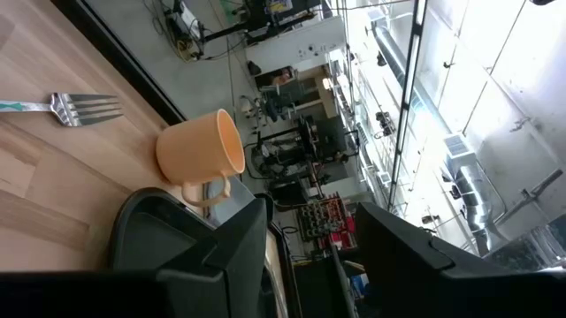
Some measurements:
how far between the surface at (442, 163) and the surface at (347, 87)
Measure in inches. 74.8
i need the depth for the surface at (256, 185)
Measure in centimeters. 426.9
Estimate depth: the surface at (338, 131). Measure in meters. 4.115
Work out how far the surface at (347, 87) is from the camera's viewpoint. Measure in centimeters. 474.2
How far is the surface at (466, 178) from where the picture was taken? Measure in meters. 3.465
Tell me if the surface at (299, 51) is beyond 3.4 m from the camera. yes
